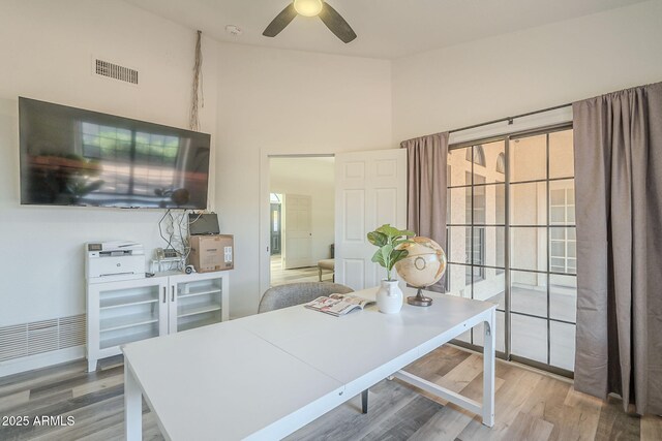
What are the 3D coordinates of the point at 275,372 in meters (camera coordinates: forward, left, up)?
(0.99, 0.18, -0.50)

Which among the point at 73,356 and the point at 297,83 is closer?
the point at 73,356

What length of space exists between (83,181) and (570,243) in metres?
4.21

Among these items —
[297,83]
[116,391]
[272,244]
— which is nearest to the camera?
[116,391]

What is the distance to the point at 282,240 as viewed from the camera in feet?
26.0

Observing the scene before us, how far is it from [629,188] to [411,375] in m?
1.94

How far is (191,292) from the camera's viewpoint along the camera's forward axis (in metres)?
3.18

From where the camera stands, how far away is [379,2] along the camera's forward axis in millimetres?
2555

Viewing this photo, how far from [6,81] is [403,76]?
3585 mm

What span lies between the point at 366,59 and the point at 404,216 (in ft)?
6.31

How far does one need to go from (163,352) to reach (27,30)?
303 cm

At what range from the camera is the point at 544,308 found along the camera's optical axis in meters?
2.82

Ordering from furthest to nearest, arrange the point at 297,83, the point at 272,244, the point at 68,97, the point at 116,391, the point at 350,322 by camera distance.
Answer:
the point at 272,244, the point at 297,83, the point at 68,97, the point at 116,391, the point at 350,322

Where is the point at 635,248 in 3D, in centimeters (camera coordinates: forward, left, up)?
(198, -199, -18)

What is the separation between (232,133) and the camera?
11.8 ft

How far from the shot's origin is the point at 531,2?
2.33m

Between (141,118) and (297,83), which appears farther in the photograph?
(297,83)

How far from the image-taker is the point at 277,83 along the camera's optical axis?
11.9ft

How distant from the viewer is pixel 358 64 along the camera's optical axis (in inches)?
141

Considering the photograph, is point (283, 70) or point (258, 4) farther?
point (283, 70)

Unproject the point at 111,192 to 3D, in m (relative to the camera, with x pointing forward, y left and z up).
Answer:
(2.61, 1.89, 0.24)

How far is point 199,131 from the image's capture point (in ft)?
11.2

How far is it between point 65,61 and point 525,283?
4.66 metres
